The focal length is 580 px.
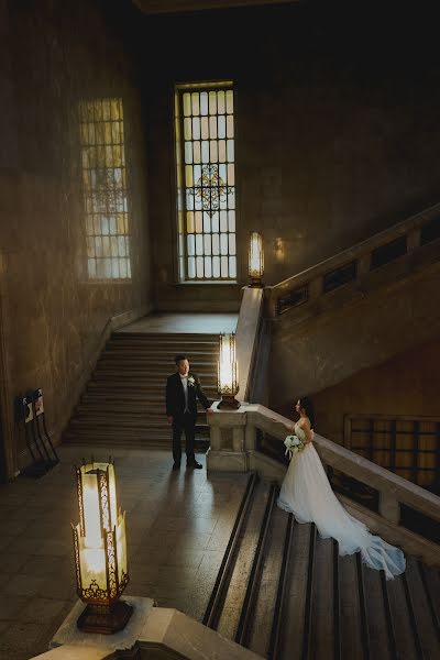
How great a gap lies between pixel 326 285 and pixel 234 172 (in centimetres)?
427

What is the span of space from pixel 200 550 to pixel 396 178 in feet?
38.3

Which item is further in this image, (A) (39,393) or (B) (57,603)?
(A) (39,393)

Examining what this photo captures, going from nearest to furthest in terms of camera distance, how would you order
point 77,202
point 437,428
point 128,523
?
point 128,523 → point 77,202 → point 437,428

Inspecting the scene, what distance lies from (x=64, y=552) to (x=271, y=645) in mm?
2590

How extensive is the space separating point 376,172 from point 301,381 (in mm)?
6290

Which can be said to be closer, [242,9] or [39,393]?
[39,393]

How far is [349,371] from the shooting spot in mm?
12594

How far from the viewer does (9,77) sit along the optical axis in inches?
351

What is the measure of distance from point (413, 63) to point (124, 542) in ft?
46.4

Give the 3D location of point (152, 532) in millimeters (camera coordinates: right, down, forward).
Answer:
(-836, 2509, 7211)

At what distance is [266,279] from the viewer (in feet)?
53.3

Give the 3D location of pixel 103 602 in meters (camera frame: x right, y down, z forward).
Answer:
(-0.92, 2.15, 4.61)

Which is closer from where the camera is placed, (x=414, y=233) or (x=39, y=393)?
(x=39, y=393)

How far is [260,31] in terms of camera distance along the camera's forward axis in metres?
15.3

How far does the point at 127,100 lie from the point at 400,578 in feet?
40.6

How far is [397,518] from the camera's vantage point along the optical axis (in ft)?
26.8

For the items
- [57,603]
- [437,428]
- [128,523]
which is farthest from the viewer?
[437,428]

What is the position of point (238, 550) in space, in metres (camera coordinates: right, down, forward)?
(0.22, 2.65, 7.02)

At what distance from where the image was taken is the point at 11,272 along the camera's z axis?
29.7ft

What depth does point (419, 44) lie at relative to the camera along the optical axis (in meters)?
14.5

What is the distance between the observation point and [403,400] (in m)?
15.2

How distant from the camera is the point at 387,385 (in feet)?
49.9
